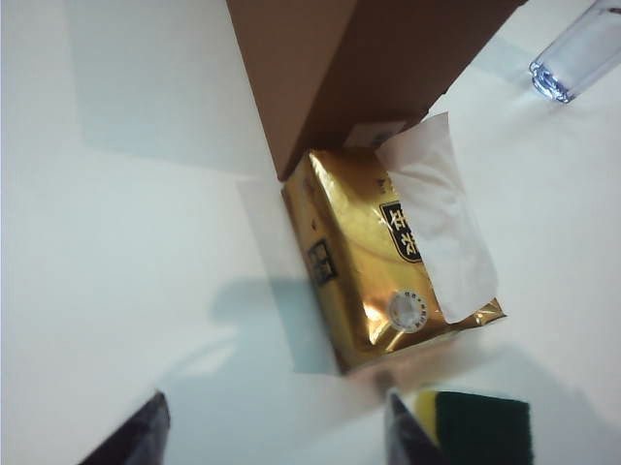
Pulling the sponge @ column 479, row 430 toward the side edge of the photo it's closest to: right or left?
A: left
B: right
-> B: right
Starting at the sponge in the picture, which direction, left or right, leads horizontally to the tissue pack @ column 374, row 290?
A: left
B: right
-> A: left
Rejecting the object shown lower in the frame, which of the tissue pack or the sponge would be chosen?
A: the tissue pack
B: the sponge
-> A: the tissue pack
